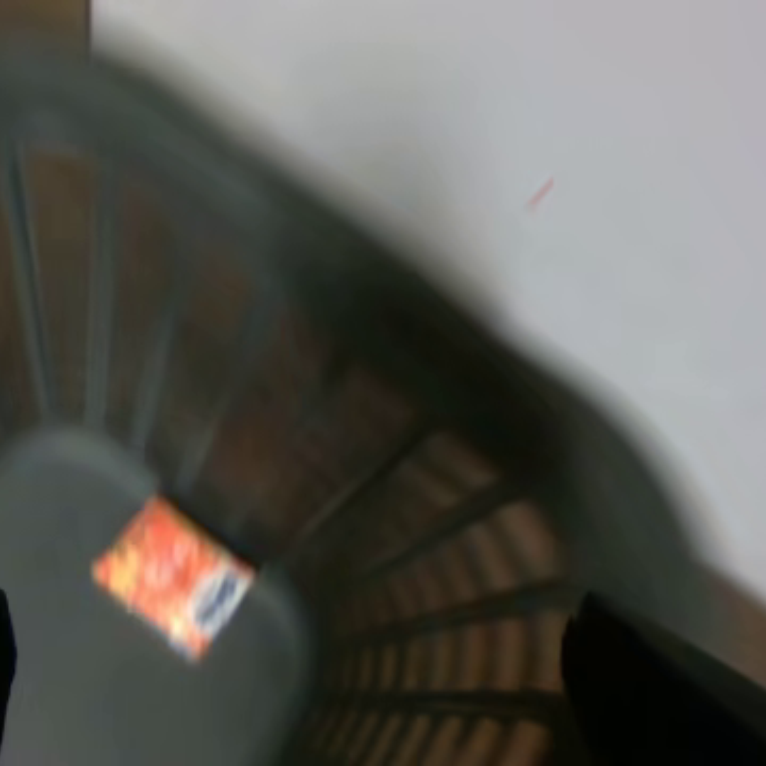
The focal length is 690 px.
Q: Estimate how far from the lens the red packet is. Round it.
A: 41 centimeters
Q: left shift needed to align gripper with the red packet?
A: yes
